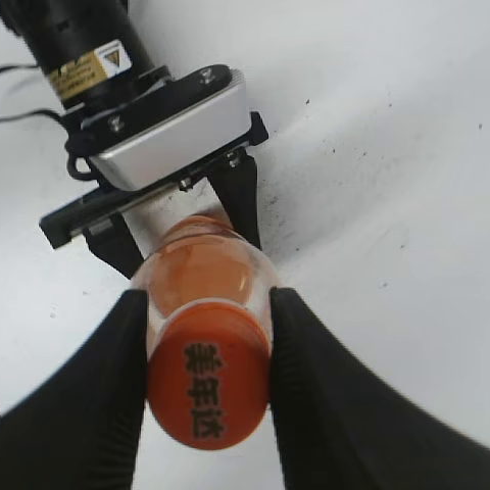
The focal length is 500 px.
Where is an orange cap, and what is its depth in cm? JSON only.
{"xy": [209, 361], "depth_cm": 10.3}
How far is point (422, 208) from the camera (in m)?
0.344
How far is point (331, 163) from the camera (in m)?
0.344
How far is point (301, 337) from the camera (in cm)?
9.3
